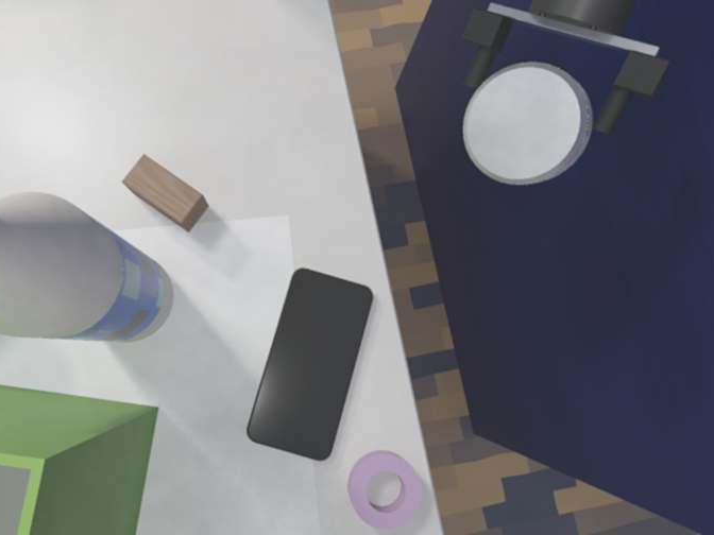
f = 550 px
Estimate the distance between the camera and the phone at (310, 364). No need to be exact.
455 mm
Tell me the distance from the camera to the bottle at (5, 256). No need to be exact.
218 mm
How far are the can at (527, 123) and pixel (482, 119) from each other? No need to be exact.
32 mm
In this picture, how far from the camera is the block at (166, 192)? No need to be exact.
432 mm
Can you measure the bottle at (5, 256) to the phone at (310, 364)? No need to be exact.
274 mm
Say whether pixel (122, 495) sits closer to the lens than pixel (111, 219) does.
Yes
please estimate depth for the can at (527, 123)
No need to be exact.
398 mm
Report the depth value at pixel (420, 483). No need to be exact.
443 mm
